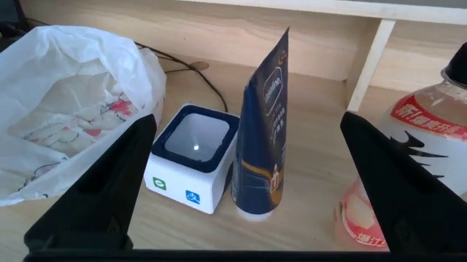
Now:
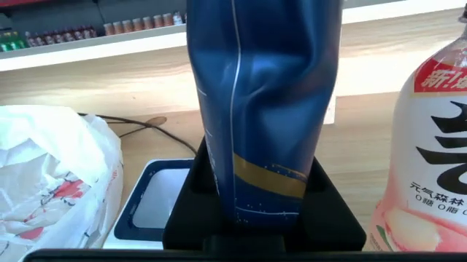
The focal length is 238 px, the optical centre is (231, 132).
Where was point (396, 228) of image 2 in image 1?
[350, 207]
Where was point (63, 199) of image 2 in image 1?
[116, 113]
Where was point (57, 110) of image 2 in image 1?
[121, 39]
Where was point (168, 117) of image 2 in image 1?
[210, 64]
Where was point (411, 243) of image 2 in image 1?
[356, 220]
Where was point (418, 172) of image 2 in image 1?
hidden
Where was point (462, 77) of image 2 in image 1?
[420, 116]
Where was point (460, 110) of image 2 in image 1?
[408, 138]
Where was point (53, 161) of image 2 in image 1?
[111, 80]
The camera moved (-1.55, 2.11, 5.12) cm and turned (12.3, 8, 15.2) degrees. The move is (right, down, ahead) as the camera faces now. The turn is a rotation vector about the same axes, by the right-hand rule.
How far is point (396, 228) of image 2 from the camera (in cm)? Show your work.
Same point in image 1: (350, 207)
Lens distortion: small
Corrected for the turn = (350, 207) rotated by (-12.3, -8, -15.2) degrees = (341, 229)
Parallax in x = 341 - 396 = -55 px
Pixels from centre = 341 - 231 = 110 px
Depth = (focal length × move right - pixels from centre × move ahead) / parallax = (238 × (-1.55) - 110 × 5.12) / (-55) = (-368.9 - 563.2) / (-55) = -932.1 / (-55) = 16.9 cm
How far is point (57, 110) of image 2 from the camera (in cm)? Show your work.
Same point in image 1: (121, 39)
Lens distortion: small
Corrected for the turn = (121, 39) rotated by (-12.3, -8, -15.2) degrees = (69, 125)
Parallax in y = 125 - 110 = 15 px
Pixels from centre = 125 - 132 = -7 px
Depth = (focal length × move down - pixels from centre × move ahead) / parallax = (238 × 2.11 - (-7) × 5.12) / 15 = (502.18 - (-35.84)) / 15 = 538.02 / 15 = 35.9 cm
